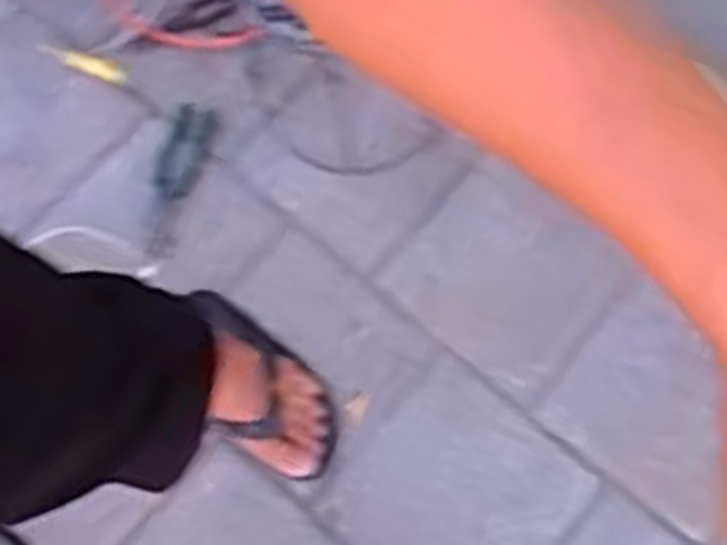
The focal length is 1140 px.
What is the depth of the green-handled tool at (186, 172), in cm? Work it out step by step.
Opposite edges: (209, 107), (146, 255)
True size across the line of sight ≈ 21.0 cm
Size in the image = √((209 - 146)² + (255 - 107)²) = 161 px
Depth = focal length · true size / size in the image = 1140 · 21.0 / 161 = 148.7 cm
